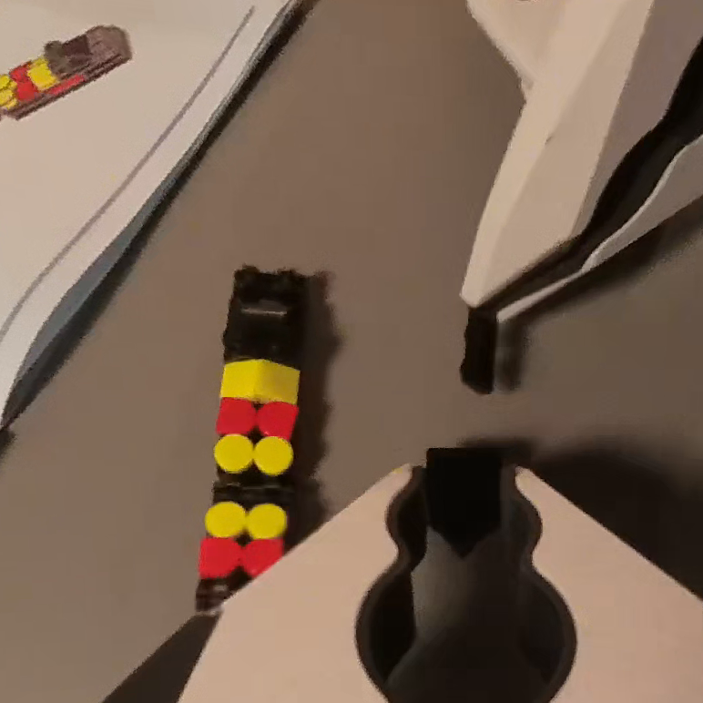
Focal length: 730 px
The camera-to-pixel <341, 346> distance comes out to 181 millimeters.
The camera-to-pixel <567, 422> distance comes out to 171 millimeters.
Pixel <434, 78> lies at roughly 215 millimeters from the camera.
